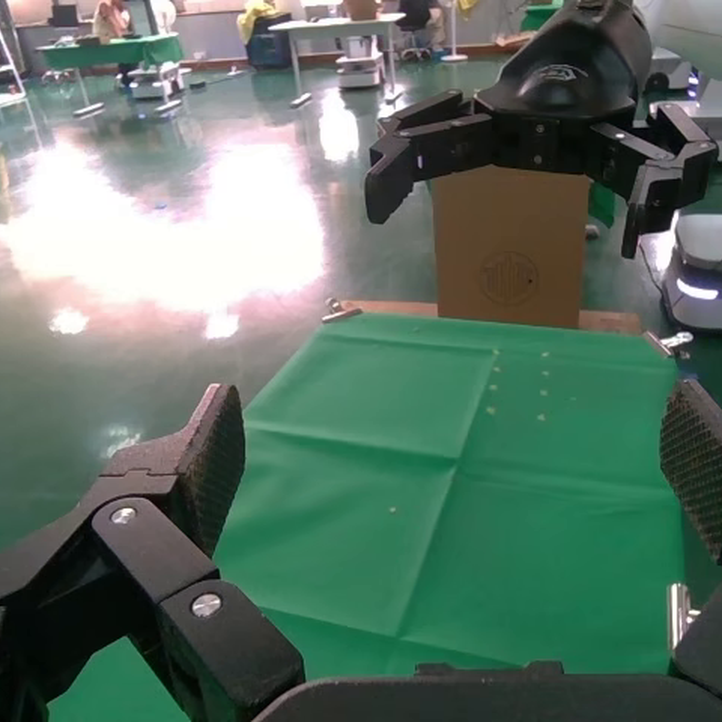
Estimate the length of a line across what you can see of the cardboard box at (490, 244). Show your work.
Actual size ~ 38.5 cm
Edges: (434, 241), (583, 251)
Size in pixels = sqrt((583 - 434)**2 + (251 - 241)**2) = 149 px
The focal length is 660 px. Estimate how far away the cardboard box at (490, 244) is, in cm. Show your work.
Depth = focal length * actual size / size in pixels = 660 * 38.5 / 149 = 170.5 cm
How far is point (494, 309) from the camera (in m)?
1.804
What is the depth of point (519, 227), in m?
1.670
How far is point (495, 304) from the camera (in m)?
1.796
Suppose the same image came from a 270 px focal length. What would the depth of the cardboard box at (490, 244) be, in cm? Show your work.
Depth = focal length * actual size / size in pixels = 270 * 38.5 / 149 = 69.8 cm
